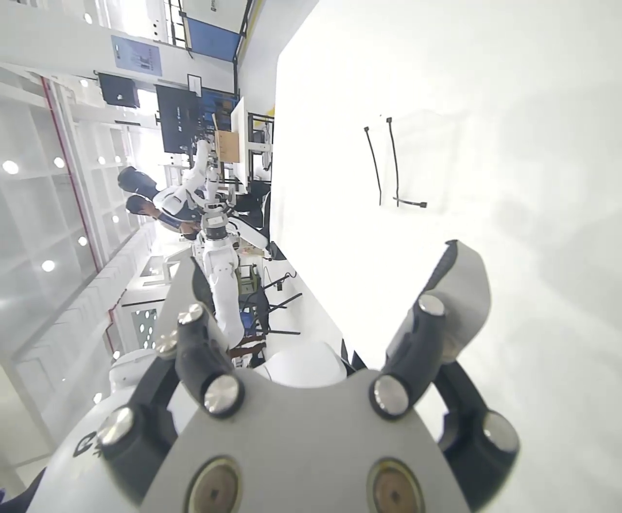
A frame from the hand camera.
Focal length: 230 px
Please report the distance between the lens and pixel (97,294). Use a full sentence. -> From the lens, pixel (97,294) is about 164.3 inches away.
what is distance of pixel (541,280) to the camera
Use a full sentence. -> Along the camera's viewing axis, pixel (541,280) is 6.2 inches out.
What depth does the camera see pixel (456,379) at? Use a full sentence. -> Pixel (456,379) appears at a camera distance of 3.1 inches.
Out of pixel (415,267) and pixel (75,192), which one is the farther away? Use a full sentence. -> Of the pair pixel (415,267) and pixel (75,192), the one farther out is pixel (75,192).
